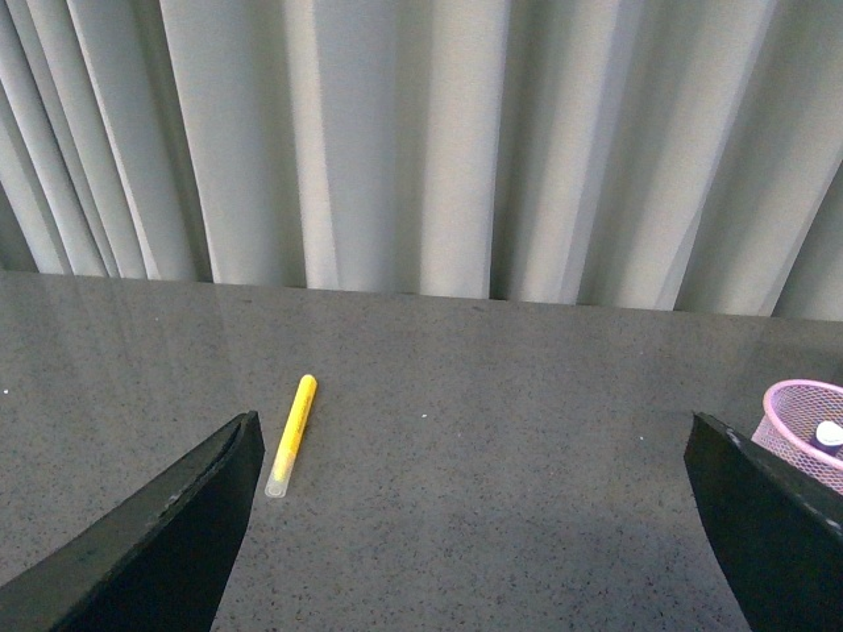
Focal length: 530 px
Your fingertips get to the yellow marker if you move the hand 12 cm left, 23 cm down and 24 cm forward.
